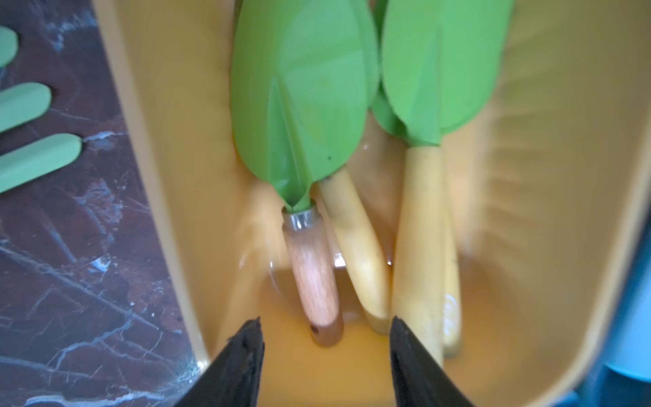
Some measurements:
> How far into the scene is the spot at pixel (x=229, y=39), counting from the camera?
around 115mm
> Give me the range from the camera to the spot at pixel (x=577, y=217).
around 95mm
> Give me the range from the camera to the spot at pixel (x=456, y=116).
around 120mm
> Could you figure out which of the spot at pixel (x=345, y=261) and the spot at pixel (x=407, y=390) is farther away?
the spot at pixel (x=345, y=261)
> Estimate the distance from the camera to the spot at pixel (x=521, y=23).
around 107mm
